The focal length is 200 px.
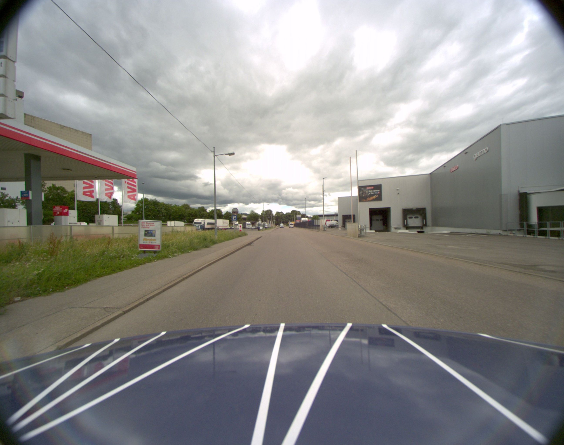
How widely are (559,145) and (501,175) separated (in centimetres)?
404

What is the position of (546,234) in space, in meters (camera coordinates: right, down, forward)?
(17.49, 0.65, 13.14)

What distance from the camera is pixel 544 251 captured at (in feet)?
30.5

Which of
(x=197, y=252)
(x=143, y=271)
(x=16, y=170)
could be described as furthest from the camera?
(x=16, y=170)

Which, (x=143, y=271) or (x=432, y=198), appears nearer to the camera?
(x=143, y=271)

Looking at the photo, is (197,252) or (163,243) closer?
(163,243)

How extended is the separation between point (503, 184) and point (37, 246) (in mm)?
30575

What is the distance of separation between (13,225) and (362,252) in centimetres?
1602

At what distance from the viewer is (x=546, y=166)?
52.4 feet

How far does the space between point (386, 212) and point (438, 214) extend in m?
11.7

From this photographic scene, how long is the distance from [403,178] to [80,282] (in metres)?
41.2

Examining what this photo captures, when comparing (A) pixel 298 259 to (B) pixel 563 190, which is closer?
(A) pixel 298 259

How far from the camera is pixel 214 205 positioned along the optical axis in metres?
16.7

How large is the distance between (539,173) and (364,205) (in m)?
22.0

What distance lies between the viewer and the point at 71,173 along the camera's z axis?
12.6 metres

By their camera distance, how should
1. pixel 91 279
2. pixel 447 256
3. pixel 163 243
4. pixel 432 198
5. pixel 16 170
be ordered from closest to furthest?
pixel 91 279 → pixel 447 256 → pixel 163 243 → pixel 16 170 → pixel 432 198

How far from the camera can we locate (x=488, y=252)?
9.33m

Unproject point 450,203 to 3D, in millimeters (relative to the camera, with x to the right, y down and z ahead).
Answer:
(22433, -2825, 26453)

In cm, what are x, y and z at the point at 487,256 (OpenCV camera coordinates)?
(853, 132, 827)

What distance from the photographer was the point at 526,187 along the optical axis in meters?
16.4

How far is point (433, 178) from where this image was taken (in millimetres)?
33510

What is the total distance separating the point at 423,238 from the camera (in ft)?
57.7

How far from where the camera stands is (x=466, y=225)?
22750 mm
